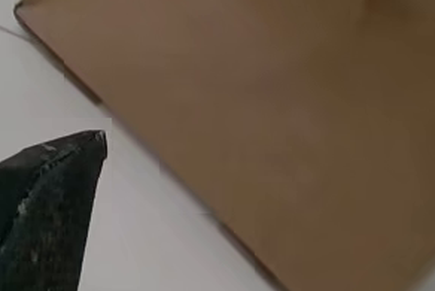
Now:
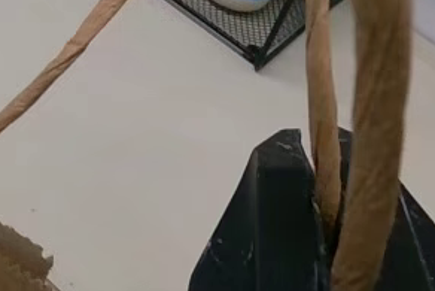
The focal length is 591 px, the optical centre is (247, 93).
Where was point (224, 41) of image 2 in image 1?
out of view
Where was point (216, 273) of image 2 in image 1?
on the gripper
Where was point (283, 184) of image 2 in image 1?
on the gripper
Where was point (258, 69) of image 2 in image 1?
out of view
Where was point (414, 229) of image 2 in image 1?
on the gripper
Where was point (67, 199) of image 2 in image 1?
out of view
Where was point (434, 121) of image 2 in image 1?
out of view
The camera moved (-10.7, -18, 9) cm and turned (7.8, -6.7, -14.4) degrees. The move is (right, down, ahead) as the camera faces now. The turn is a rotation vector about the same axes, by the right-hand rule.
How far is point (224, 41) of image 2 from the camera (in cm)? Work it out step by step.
In image 1: out of view, so can't triangulate
Estimated depth ≈ 41.0 cm
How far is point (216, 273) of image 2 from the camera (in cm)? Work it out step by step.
In image 1: it moves with the camera, so can't triangulate
Estimated depth ≈ 6.4 cm
